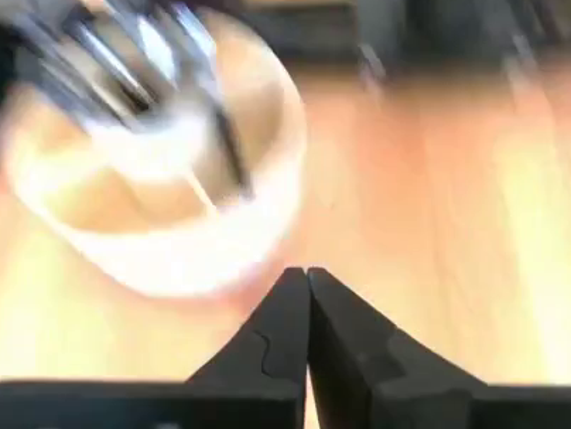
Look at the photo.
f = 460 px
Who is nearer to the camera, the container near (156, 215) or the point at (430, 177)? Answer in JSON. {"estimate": "container near (156, 215)"}
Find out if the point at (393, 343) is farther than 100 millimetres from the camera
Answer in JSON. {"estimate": false}
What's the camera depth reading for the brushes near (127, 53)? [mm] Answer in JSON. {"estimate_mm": 192}
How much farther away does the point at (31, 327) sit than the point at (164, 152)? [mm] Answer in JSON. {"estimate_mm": 74}
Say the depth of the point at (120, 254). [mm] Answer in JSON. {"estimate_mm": 196}
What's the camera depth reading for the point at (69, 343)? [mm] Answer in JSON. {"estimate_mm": 264}
